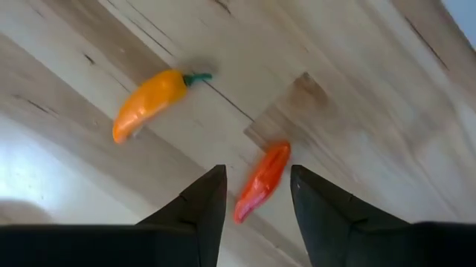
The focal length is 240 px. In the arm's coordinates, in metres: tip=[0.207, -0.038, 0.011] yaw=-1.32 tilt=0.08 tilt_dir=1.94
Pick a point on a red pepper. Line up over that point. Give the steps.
Red pepper: pixel (265, 178)
Where the gripper would land: (261, 160)
Error right in the image: about 0.002 m
Error up in the image: about -0.008 m
Image right, in the arm's axes = (cos(yaw), sin(yaw)) = (cos(-1.32), sin(-1.32)) = (0.248, -0.969)
Image up, in the arm's axes = (-sin(yaw), cos(yaw)) = (0.969, 0.248)
Move = error right * image right + error up * image up = 0.002 * (0.248, -0.969) + (-0.008) * (0.969, 0.248) = (-0.007, -0.004) m
Target = tip + move = (0.207, -0.038) + (-0.007, -0.004) = (0.200, -0.042) m
Distance to move = sqrt((-0.007)^2 + (-0.004)^2) = 0.008 m
Lined up to begin with (within 0.02 m)? 0.008 < 0.02, so yes
